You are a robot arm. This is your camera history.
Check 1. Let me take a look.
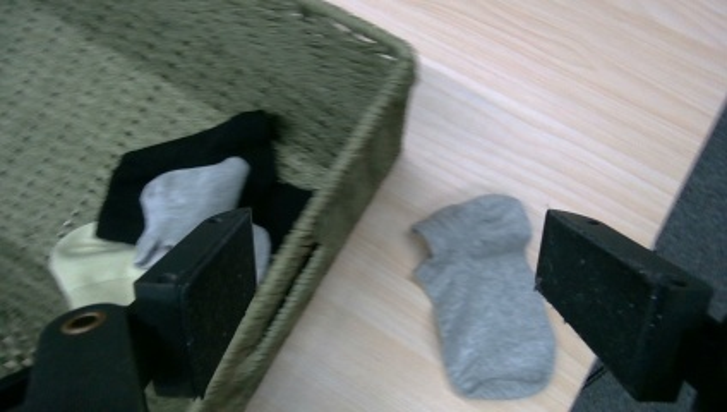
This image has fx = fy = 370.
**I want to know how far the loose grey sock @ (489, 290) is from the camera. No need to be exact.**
Around 25 centimetres

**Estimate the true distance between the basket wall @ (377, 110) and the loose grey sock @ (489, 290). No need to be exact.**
Around 16 centimetres

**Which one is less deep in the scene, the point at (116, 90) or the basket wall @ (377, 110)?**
The basket wall @ (377, 110)

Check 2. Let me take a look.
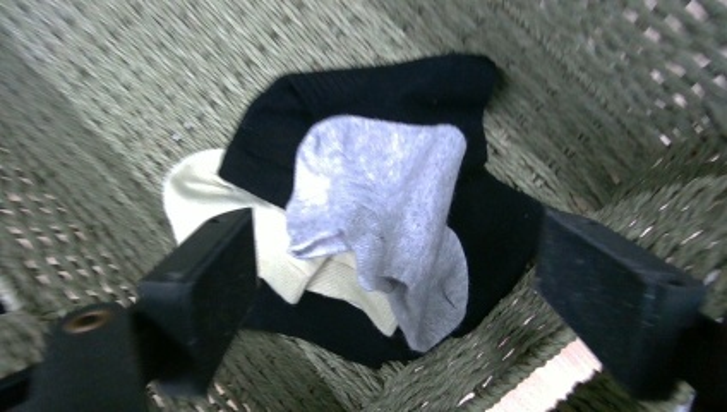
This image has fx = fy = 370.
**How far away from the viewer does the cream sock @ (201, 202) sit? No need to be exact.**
Around 18 centimetres

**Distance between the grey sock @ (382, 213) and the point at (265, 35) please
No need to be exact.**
Around 14 centimetres

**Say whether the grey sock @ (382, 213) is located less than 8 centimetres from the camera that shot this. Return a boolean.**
False

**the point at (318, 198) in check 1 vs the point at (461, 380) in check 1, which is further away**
The point at (461, 380) in check 1

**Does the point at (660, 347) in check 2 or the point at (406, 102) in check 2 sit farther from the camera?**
The point at (406, 102) in check 2

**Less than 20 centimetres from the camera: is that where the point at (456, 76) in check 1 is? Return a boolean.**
False

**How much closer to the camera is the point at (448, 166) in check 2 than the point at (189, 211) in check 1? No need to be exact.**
6 centimetres

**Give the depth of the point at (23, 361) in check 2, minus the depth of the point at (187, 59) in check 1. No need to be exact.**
-15 centimetres

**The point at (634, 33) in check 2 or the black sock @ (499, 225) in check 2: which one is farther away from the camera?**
The black sock @ (499, 225) in check 2

